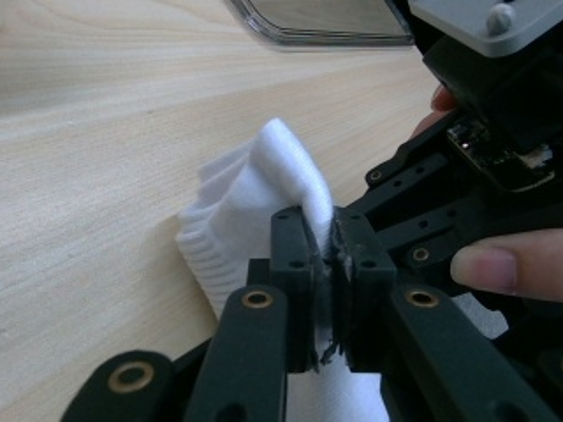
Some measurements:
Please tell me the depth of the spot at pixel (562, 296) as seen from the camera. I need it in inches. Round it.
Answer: 4 in or so.
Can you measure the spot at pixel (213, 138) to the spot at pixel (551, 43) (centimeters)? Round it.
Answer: It's about 15 cm.
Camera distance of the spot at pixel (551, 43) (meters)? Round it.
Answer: It's 0.10 m away.
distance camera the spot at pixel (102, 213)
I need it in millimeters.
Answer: Estimated at 150 mm.
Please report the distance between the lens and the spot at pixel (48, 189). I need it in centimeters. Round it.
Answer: The spot at pixel (48, 189) sits about 14 cm away.
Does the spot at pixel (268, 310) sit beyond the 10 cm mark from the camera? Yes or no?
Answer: no
